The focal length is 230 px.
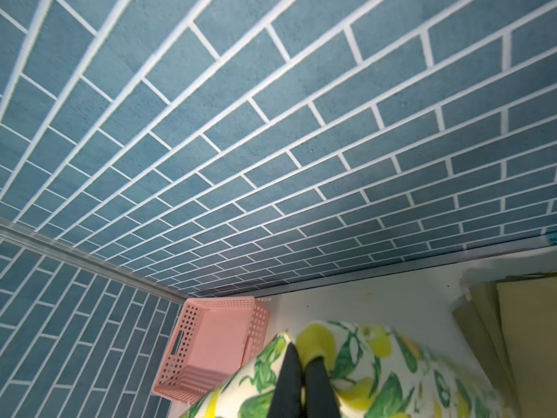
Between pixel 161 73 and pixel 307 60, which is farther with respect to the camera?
pixel 161 73

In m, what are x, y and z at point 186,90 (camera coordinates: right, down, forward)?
(-0.109, -0.132, 0.300)

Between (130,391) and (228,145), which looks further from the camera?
(130,391)

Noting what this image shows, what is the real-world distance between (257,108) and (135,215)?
0.388m

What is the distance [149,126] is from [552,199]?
24.23 inches

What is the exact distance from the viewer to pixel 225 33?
9.73 inches

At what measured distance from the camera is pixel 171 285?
86.6cm

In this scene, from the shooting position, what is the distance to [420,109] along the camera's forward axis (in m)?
0.267

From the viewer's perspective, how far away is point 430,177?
337mm

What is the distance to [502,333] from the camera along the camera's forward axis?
320 millimetres

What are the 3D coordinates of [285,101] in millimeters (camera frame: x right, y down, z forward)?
(10, -120, 289)

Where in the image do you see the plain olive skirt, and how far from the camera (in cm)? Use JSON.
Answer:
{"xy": [556, 344], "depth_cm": 27.7}

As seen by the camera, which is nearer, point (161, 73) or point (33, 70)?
point (161, 73)

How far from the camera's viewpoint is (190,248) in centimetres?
62.4

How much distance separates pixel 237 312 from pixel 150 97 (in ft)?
2.071

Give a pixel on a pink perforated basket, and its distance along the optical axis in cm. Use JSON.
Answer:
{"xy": [209, 347], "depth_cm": 75.8}

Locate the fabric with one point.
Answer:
[376,361]

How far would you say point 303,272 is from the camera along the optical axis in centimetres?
65.1

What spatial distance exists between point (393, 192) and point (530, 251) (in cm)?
28.4

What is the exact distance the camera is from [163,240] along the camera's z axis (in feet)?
2.003
